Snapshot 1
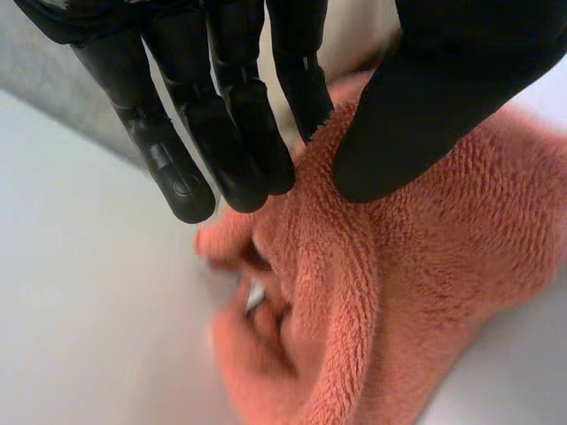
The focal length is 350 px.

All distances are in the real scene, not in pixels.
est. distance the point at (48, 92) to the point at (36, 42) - 5.9 centimetres
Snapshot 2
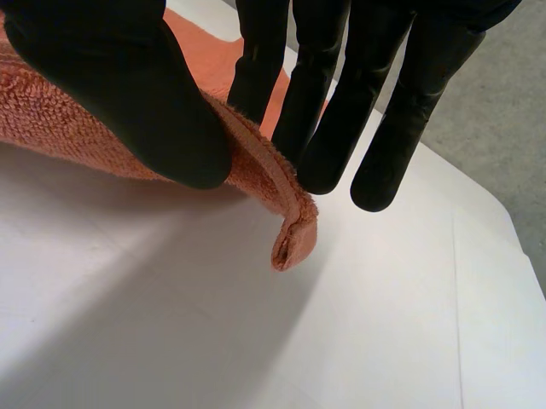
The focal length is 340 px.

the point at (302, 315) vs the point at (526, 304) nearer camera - The point at (302, 315)
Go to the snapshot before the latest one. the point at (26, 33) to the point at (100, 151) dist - 16.4 centimetres
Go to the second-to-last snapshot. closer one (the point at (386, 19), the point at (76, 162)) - The point at (386, 19)
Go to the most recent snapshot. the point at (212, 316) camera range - 16.8 centimetres
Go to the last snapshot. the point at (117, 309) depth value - 14.8 centimetres
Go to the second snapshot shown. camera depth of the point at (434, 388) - 20.5 centimetres
